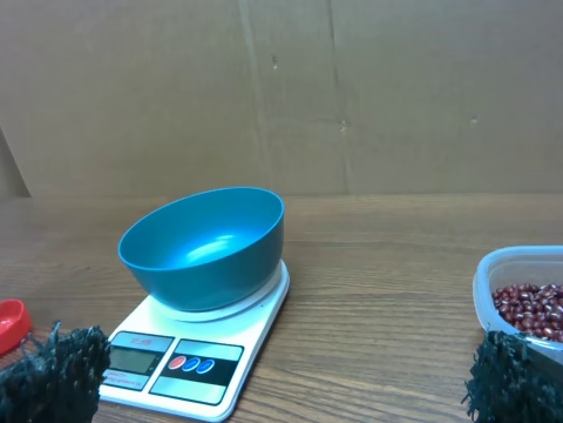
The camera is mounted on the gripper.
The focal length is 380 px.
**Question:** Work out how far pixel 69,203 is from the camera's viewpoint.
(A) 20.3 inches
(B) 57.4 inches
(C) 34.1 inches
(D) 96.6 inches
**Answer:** C

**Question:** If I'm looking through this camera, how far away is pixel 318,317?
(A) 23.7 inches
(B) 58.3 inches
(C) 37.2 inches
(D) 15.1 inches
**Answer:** D

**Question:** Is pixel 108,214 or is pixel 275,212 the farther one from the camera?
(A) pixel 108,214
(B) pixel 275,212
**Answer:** A

